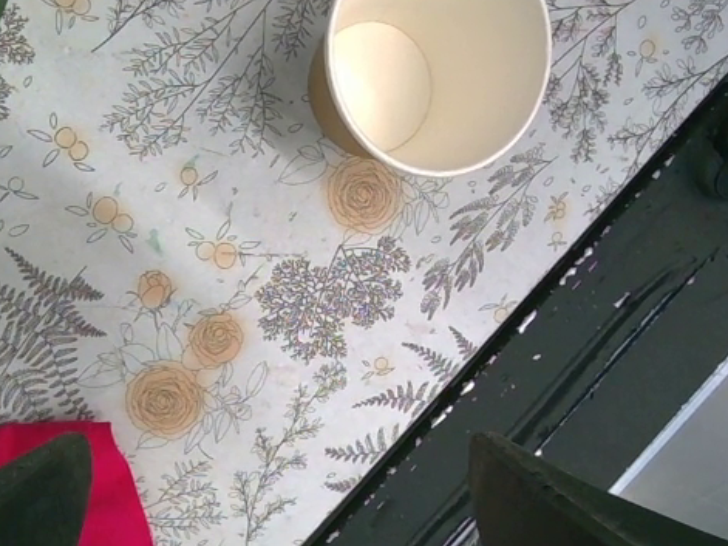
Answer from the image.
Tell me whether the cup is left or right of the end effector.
Right

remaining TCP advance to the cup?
0.232m

